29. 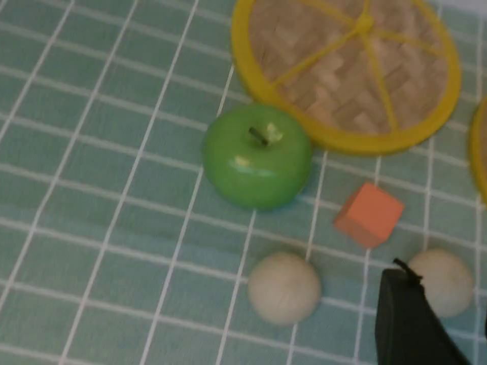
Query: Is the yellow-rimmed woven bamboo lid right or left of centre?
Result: Right
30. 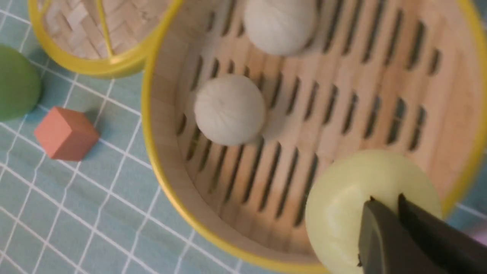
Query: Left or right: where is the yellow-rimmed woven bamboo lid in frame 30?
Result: Left
